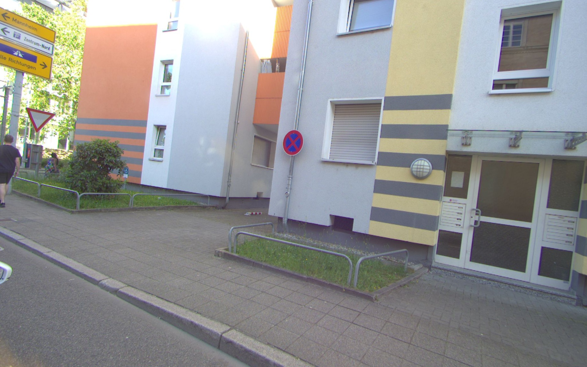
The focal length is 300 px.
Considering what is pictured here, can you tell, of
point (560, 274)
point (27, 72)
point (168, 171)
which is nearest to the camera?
point (560, 274)

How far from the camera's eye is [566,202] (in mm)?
5112

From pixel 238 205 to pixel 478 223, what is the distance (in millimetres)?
9613

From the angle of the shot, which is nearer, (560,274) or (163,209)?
(560,274)

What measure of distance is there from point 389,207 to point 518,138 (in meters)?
2.45

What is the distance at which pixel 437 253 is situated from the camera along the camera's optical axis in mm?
6072

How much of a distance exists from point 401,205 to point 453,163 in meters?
1.29

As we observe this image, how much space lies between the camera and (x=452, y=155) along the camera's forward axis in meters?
5.95

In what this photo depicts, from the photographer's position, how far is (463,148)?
5.58 meters

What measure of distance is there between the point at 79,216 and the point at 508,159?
978 cm

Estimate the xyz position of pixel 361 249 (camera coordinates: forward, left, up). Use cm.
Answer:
(655, -146, -120)

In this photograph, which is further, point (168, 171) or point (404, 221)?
point (168, 171)

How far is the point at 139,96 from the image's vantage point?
45.9 feet

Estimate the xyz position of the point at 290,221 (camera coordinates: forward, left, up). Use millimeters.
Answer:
(7480, 104, -710)

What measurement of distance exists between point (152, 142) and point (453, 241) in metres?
12.6

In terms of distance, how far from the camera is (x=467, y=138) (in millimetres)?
5468

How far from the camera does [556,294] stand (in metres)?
4.85

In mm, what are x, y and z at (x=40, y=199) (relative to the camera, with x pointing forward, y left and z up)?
(8934, 7540, -234)

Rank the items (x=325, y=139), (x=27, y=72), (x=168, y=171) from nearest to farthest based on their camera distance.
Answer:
(x=325, y=139) → (x=27, y=72) → (x=168, y=171)

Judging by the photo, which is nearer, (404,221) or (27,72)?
(404,221)

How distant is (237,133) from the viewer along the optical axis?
12.4m

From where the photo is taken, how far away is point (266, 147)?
1505cm

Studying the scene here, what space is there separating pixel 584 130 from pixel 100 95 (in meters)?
18.1
